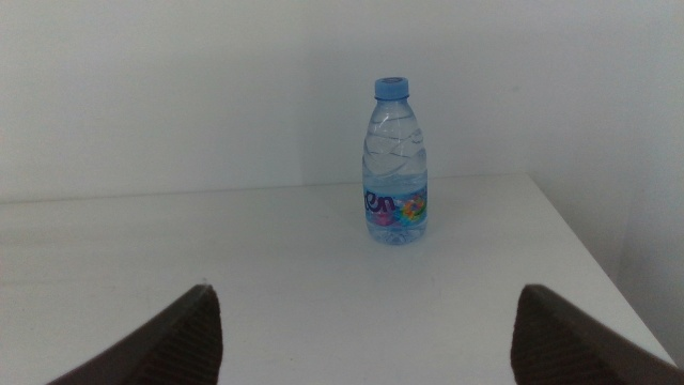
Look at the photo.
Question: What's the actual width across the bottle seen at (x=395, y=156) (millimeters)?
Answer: Best guess: 62 mm.

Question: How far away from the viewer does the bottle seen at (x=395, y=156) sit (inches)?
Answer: That's 18.2 in.

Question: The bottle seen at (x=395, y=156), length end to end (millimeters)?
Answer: 167 mm.

